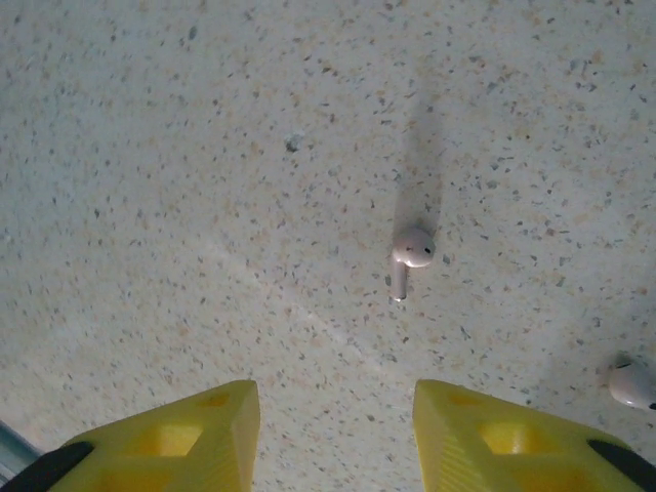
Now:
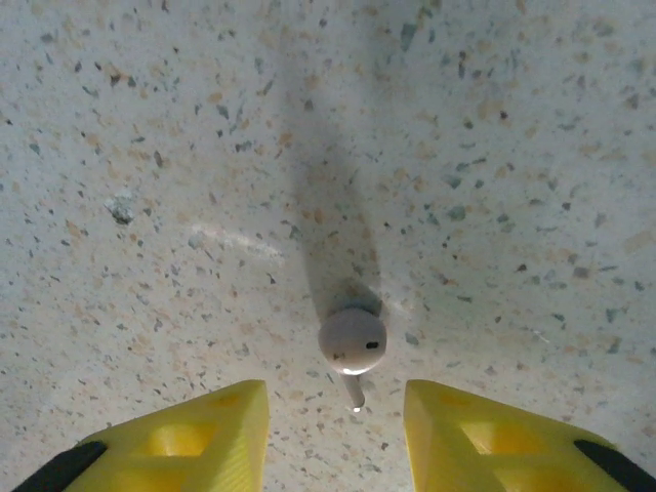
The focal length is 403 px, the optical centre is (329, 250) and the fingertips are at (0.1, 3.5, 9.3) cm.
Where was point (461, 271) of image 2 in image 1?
[486, 219]
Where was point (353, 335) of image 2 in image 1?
[416, 243]
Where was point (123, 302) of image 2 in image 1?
[264, 203]
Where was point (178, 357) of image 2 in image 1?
[285, 250]
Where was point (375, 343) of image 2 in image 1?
[428, 250]
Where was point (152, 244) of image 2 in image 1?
[304, 168]
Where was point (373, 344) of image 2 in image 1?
[428, 250]
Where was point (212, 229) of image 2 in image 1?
[347, 165]
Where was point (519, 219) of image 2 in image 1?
[523, 194]
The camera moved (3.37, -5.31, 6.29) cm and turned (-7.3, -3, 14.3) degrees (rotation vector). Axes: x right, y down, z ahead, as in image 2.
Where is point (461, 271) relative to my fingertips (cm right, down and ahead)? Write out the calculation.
Same point in image 1: (486, 219)
Lens distortion: small
With the camera's turn undone = (486, 219) rotated by (7.3, 3, -14.3) degrees = (495, 123)
Disparity in y = 123 - 271 = -148 px
Pixels from centre = 123 - 250 = -127 px
Depth = (focal length * move down - pixels from centre * move ahead) / disparity = (403 * (-5.31) - (-127) * 6.29) / (-148) = (-2139.93 - (-798.83)) / (-148) = -1341.1 / (-148) = 9.1 cm
Right of the camera = (x - centre x) * depth / focal length = (461 - 329) * 9.1 / 403 = 3.0 cm
Down from the camera = (y - centre y) * depth / focal length = (271 - 250) * 9.1 / 403 = 0.5 cm
Offset = (right, down, depth) - fingertips = (3.0, 0.5, 9.1) - (0.1, 3.5, 9.3) = (2.9, -3.0, -0.2) cm
If I closed now, would that point be between the fingertips? no
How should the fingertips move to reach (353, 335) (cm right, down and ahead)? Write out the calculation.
Same point in image 1: (416, 243)
Lens distortion: small
With the camera's turn undone = (416, 243) rotated by (7.3, 3, -14.3) degrees = (428, 167)
Disparity in y = 167 - 335 = -168 px
Pixels from centre = 167 - 250 = -83 px
Depth = (focal length * move down - pixels from centre * move ahead) / disparity = (403 * (-5.31) - (-83) * 6.29) / (-168) = (-2139.93 - (-522.07)) / (-168) = -1617.86 / (-168) = 9.6 cm
Right of the camera = (x - centre x) * depth / focal length = (353 - 329) * 9.6 / 403 = 0.6 cm
Down from the camera = (y - centre y) * depth / focal length = (335 - 250) * 9.6 / 403 = 2.0 cm
Offset = (right, down, depth) - fingertips = (0.6, 2.0, 9.6) - (0.1, 3.5, 9.3) = (0.5, -1.5, 0.3) cm
If I closed now, would that point be between the fingertips? maybe
